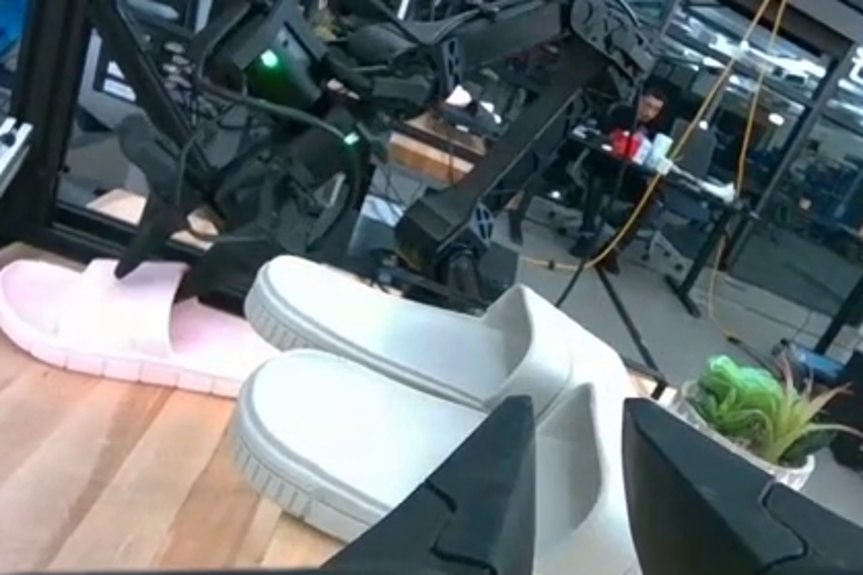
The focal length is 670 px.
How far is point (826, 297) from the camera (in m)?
5.052
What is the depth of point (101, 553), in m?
0.361
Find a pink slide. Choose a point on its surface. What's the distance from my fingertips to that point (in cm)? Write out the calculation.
Where the fingertips would meet: pixel (595, 421), depth ~ 10.9 cm
Pink slide: pixel (101, 324), depth ~ 47.8 cm
Ahead = object depth - fingertip depth = 47.8 - 10.9 = 36.9 cm
Right of the fingertips ~ -31.8 cm
Down from the fingertips ~ -0.6 cm
Distance = sqrt(ahead**2 + right**2 + down**2) = sqrt(36.9**2 + (-31.8)**2 + (-0.6)**2) = 48.7 cm
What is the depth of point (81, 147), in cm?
60.2
